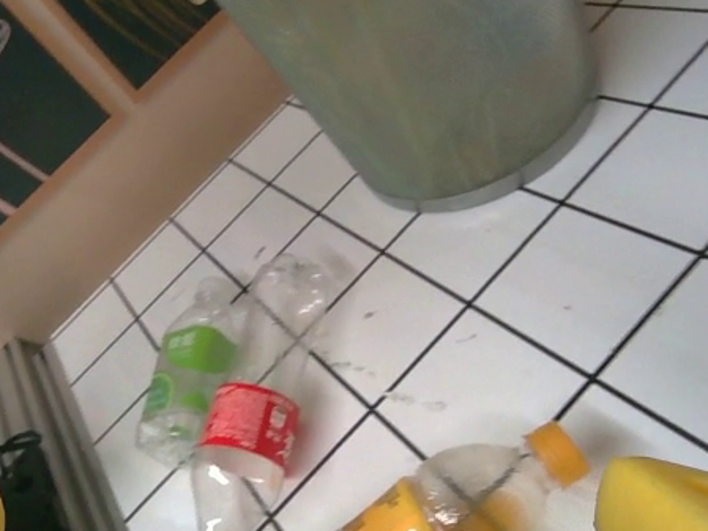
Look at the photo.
grip width for the red label at pixel (x=254, y=419):
0.057 m
depth reading for the yellow-labelled bottle at pixel (x=453, y=522):
0.298 m
